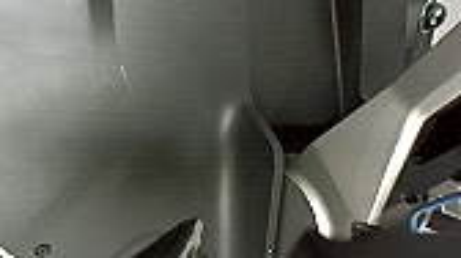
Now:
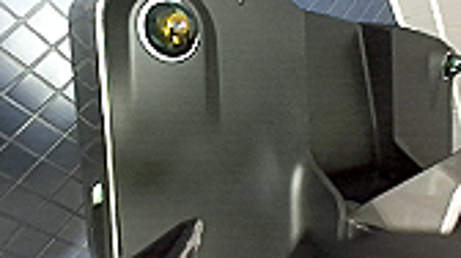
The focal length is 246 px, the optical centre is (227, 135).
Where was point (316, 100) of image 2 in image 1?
[269, 38]
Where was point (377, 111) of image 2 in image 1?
[344, 61]
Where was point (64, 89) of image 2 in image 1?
out of view
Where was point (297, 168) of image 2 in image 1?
[229, 109]
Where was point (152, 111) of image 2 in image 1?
out of view
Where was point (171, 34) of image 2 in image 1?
out of view
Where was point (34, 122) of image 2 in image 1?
out of view
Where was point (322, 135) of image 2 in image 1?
[274, 81]
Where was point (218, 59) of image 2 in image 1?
out of view
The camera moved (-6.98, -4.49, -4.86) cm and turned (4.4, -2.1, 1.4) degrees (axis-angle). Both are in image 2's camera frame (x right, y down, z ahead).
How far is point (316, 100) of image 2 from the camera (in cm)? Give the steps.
In image 1: (269, 38)
Lens distortion: small
Without the rotation = (269, 38) rotated by (-4.4, 2.1, -1.4) degrees = (275, 58)
Disparity in y = 58 - 100 = -42 px
Pixels from centre = 58 - 135 = -77 px
Depth = (focal length · move down - pixels from centre · move ahead) / disparity = (246 · (-4.49) - (-77) · (-4.86)) / (-42) = (-1104.54 - 374.22) / (-42) = -1478.76 / (-42) = 35.2 cm
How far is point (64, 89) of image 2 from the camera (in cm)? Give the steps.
In image 1: out of view, so can't triangulate
Estimated depth ≈ 42.2 cm
